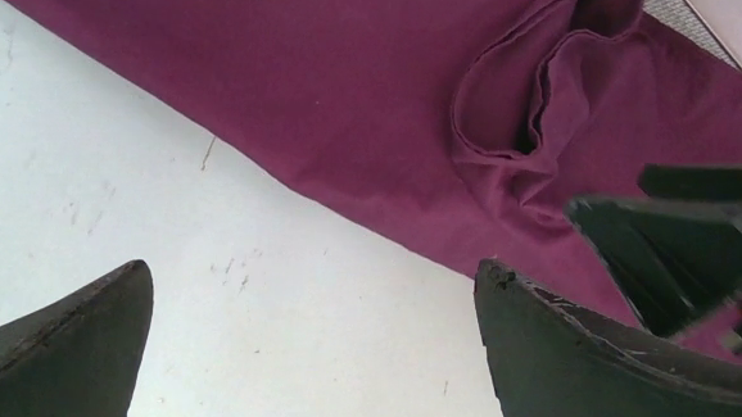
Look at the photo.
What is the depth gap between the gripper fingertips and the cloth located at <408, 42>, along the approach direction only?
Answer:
~0.223 m.
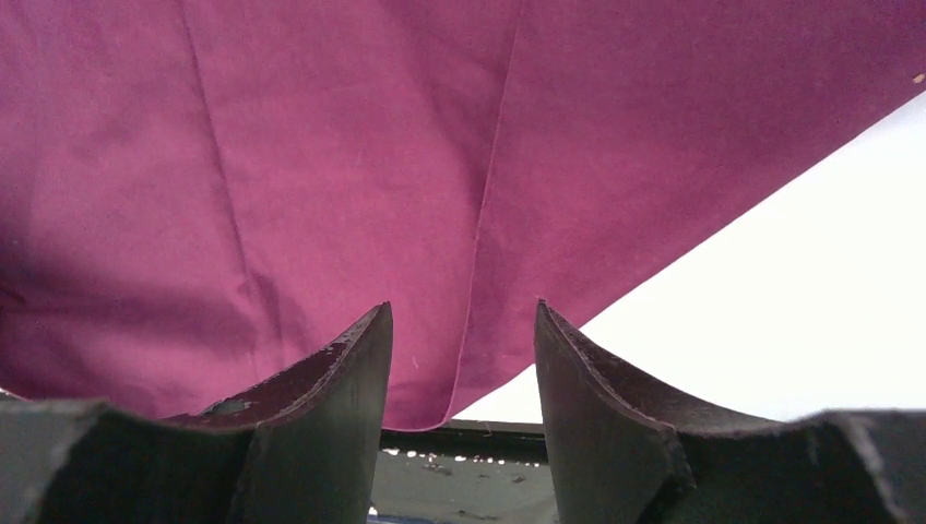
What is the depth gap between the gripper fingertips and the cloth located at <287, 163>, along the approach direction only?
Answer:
~0.127 m.
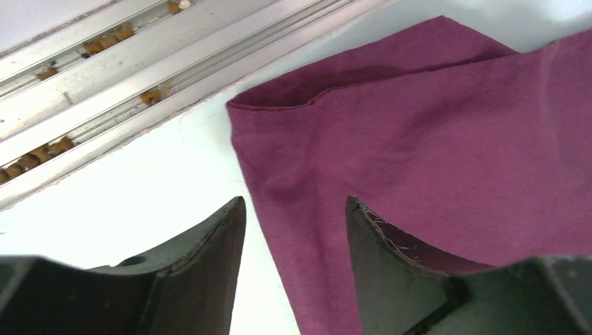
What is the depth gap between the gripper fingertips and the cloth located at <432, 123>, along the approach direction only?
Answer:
~0.057 m.
